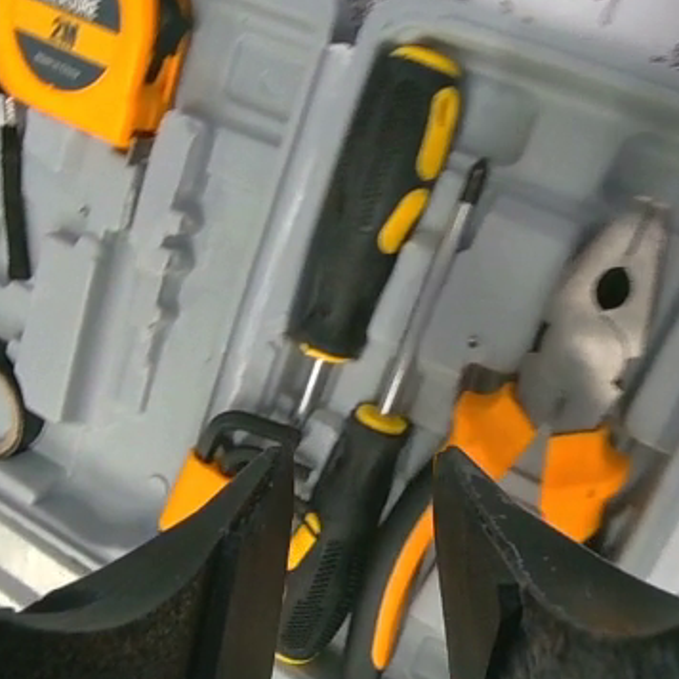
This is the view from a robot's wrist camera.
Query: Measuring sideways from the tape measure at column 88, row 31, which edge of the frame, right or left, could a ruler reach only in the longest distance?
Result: Right.
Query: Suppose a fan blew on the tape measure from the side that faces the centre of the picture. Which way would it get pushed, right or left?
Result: Left.
